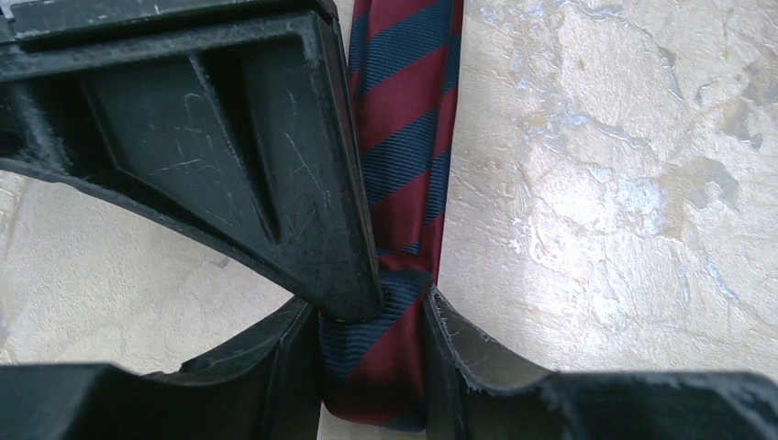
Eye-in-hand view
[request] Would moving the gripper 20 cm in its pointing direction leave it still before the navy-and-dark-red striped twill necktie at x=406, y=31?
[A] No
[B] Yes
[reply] [A]
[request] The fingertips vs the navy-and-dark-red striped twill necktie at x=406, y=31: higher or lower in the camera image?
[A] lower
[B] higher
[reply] [A]
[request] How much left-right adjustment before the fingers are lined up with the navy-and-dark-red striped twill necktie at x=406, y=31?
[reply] Right 1.3 cm.
